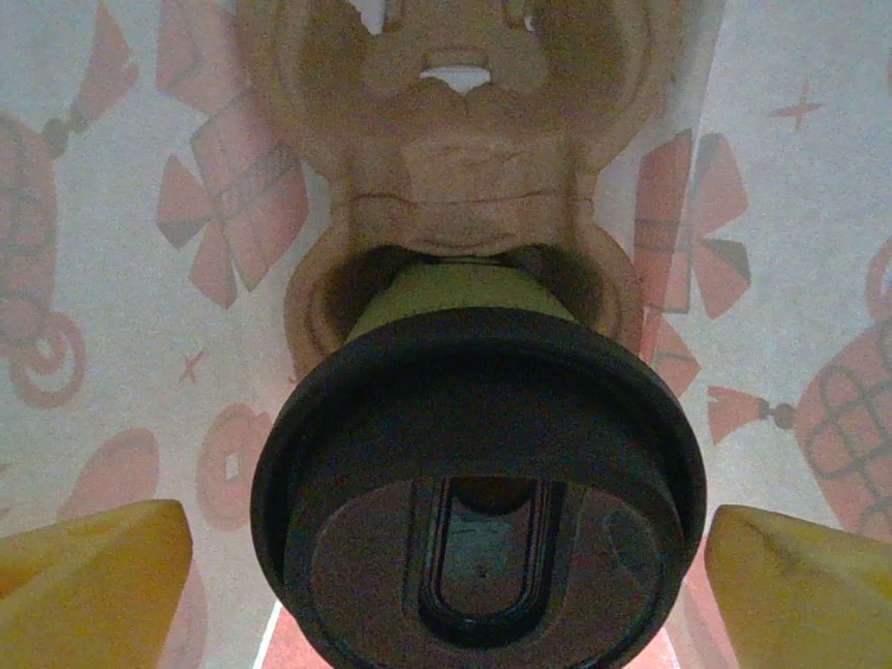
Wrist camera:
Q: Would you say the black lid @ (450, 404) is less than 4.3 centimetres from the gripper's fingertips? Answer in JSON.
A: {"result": true}
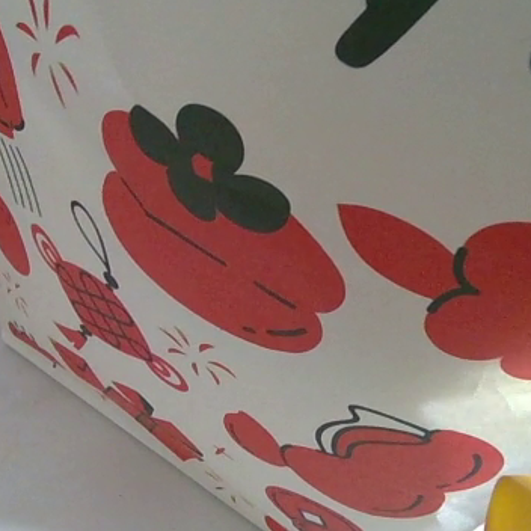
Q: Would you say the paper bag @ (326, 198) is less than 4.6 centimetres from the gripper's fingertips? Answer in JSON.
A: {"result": false}
